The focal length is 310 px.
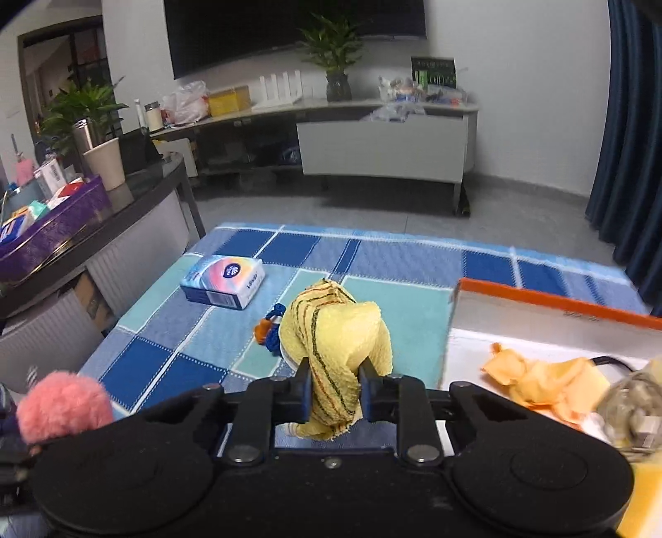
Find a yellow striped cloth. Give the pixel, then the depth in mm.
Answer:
(335,335), 120 mm

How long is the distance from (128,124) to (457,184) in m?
2.23

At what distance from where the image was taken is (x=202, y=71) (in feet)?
4.36

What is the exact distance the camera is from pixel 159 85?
4.671 ft

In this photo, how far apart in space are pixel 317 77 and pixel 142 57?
1.30 meters

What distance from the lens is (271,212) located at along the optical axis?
132.8cm

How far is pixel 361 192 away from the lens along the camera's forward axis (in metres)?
1.41

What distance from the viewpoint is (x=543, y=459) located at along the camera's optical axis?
0.151ft

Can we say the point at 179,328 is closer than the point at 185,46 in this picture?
Yes

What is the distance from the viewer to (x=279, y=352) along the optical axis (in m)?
0.24

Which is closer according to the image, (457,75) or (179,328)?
(179,328)

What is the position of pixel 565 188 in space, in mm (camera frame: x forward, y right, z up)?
(1218, 1220, 531)

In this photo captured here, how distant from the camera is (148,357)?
240 mm

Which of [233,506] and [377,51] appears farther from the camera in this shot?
[377,51]

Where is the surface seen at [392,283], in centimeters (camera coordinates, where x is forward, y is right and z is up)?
(29.2, 5.6, 0.6)

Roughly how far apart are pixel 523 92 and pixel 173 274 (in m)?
1.54

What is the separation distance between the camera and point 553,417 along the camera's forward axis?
0.459 feet

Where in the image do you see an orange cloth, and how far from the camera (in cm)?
(542, 385), 15.0 cm

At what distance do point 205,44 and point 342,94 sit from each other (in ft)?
2.95
